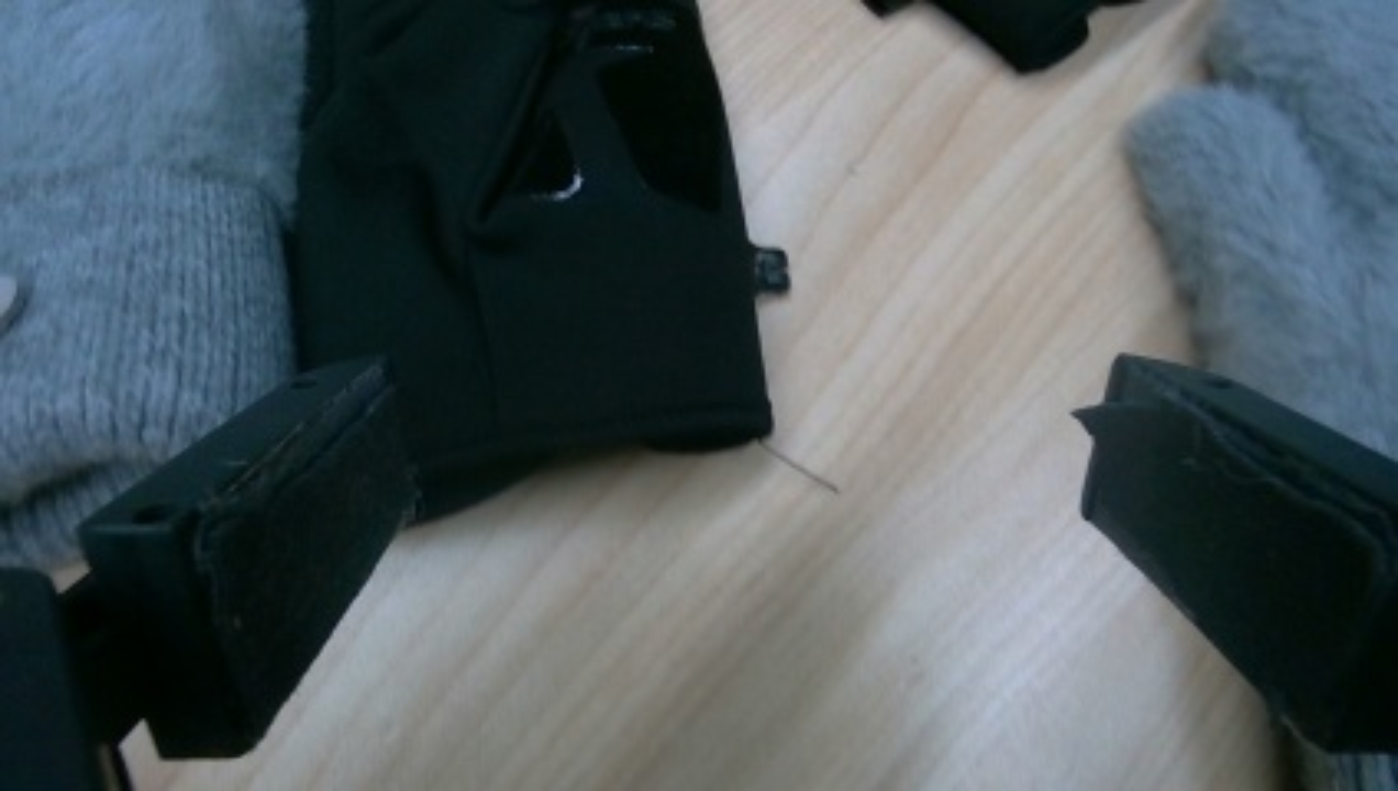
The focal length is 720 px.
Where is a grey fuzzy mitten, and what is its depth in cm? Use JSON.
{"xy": [146, 84], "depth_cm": 14.0}
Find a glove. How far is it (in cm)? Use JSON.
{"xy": [525, 255], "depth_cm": 14.2}
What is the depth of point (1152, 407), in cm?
7.7
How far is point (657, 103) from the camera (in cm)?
15.8
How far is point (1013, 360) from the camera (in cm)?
15.5
